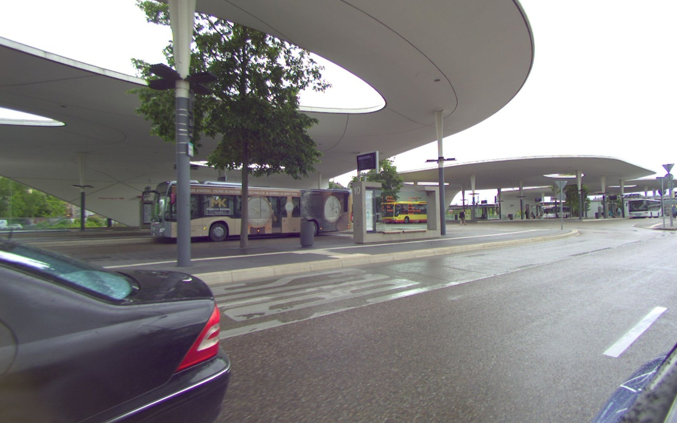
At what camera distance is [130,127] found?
2353 centimetres

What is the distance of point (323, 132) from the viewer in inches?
1034

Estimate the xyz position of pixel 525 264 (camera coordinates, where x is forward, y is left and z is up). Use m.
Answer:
(9.69, -4.92, -1.35)

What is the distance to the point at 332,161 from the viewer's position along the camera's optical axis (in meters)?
39.0

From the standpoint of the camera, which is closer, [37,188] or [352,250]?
[352,250]

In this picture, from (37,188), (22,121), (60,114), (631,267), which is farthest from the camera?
(37,188)

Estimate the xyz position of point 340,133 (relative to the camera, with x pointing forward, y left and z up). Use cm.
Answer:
(2686, -17, 552)

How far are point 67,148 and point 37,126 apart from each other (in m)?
5.31

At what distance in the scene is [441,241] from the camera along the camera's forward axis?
1523cm

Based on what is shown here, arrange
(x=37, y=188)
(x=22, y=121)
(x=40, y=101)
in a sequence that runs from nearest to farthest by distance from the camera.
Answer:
(x=40, y=101) < (x=22, y=121) < (x=37, y=188)

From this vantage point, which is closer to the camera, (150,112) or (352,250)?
(352,250)

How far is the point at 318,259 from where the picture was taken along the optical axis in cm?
938

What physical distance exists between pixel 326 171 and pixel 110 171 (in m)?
24.8

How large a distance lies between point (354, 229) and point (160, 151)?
76.9 ft

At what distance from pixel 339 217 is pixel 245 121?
12759 mm

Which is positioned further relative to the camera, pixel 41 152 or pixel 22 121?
pixel 41 152

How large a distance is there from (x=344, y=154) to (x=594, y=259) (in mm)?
26191

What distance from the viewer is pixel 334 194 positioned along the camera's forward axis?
2382cm

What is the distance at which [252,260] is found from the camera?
9.38 metres

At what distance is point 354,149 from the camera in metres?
33.0

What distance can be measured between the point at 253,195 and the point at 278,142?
783cm

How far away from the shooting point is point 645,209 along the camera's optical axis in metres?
59.8

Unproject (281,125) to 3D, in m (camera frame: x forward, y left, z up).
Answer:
(14.89, 2.31, 3.36)
